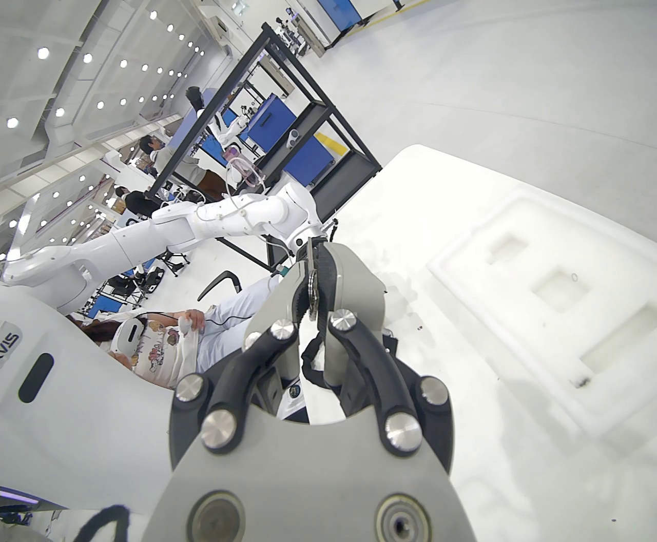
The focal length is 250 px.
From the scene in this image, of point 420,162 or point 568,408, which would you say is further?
point 420,162

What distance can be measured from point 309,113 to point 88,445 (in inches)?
55.52

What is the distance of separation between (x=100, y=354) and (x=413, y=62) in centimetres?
357.3

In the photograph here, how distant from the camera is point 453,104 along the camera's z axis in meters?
1.831

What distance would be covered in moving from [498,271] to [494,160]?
134.1 centimetres

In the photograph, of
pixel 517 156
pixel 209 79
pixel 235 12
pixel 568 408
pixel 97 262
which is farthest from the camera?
pixel 209 79

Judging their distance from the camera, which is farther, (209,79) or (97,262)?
(209,79)

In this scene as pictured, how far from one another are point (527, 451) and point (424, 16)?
4.718 metres

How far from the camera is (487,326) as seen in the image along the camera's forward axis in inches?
13.26

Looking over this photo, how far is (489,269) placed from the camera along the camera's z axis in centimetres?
37.6

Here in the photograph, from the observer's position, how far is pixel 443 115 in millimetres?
1851

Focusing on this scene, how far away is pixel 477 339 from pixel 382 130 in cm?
244.6

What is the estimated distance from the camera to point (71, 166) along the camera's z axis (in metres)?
4.244

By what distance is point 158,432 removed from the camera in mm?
396

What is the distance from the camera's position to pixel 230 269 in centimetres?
285.9

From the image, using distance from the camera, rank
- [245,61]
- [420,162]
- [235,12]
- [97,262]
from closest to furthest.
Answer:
[97,262]
[420,162]
[245,61]
[235,12]

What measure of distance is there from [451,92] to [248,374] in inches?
100.51

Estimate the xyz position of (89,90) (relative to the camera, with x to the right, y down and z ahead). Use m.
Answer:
(-4.216, -3.024, 4.005)

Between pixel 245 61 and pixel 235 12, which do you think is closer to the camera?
pixel 245 61

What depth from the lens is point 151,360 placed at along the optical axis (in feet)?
2.643

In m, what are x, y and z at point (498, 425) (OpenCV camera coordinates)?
(0.230, 0.220, 0.298)

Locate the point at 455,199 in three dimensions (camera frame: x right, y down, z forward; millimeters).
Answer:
(287, -126, 520)

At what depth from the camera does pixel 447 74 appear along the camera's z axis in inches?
82.42
